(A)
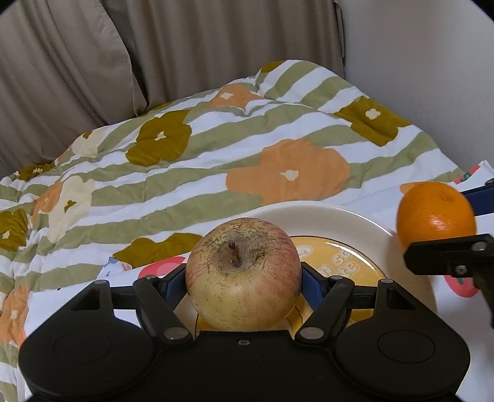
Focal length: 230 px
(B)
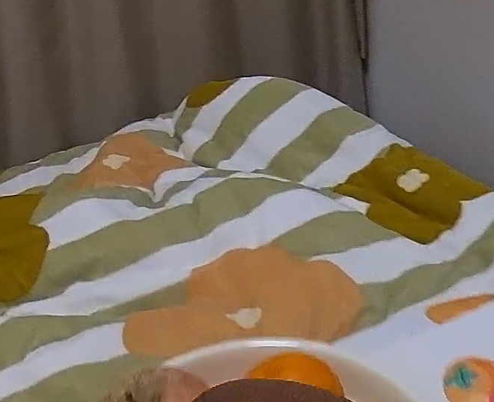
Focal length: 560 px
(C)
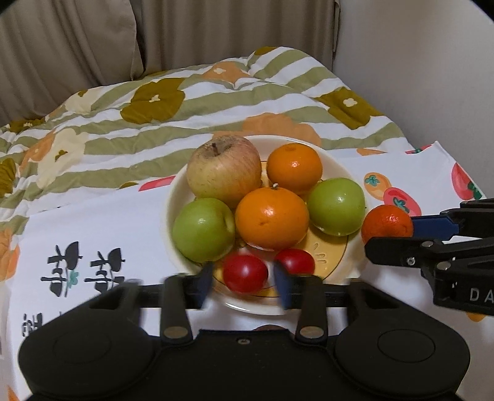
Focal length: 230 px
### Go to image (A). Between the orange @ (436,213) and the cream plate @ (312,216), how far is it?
The distance is about 11.0 cm.

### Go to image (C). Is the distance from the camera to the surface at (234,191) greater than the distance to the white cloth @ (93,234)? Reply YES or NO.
NO.

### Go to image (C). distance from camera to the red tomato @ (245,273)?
It's about 14.9 cm away.

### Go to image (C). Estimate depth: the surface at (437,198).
The surface at (437,198) sits about 24.6 cm away.

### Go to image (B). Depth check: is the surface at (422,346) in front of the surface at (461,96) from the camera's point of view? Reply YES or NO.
YES.

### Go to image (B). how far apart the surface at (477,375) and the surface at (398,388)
My estimate is 7.7 cm.

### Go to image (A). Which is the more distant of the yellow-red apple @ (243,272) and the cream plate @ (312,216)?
My answer is the cream plate.

